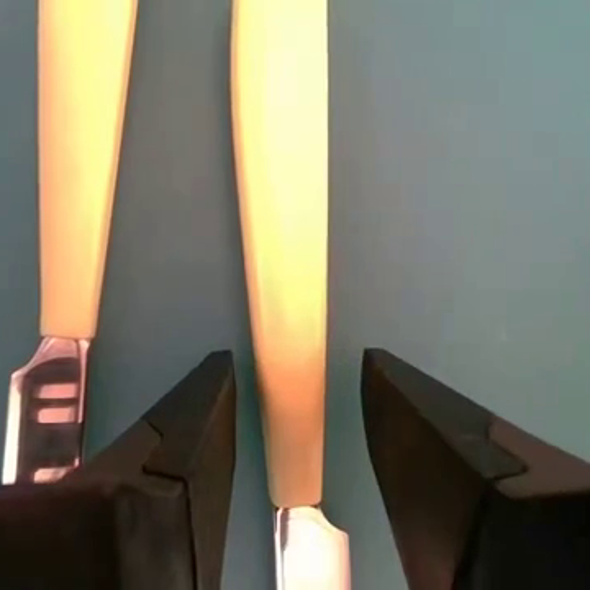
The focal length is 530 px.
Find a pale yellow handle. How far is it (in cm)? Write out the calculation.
Pixel: (86, 27)
Opposite edges: (40, 168), (117, 168)
Span in the image = 117 − 40 = 77 px
Real span ≈ 1.5 cm
Depth = focal length × real span ÷ span in the image = 530 × 1.5 ÷ 77 = 10.3 cm
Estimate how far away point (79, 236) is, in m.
0.103
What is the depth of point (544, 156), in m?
0.126
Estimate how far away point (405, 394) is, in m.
0.083
